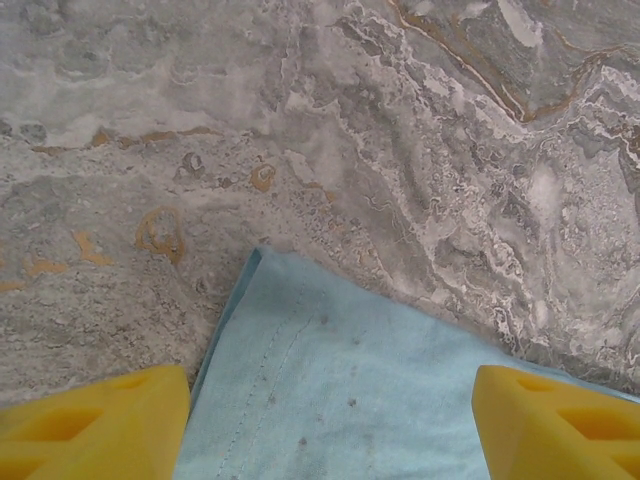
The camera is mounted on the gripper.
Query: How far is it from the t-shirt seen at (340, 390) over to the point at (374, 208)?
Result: roughly 6.1 cm
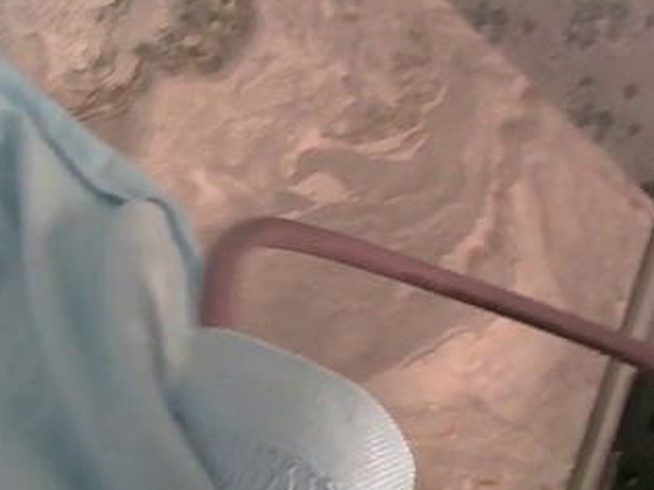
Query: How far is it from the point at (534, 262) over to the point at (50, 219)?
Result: roughly 29.6 cm
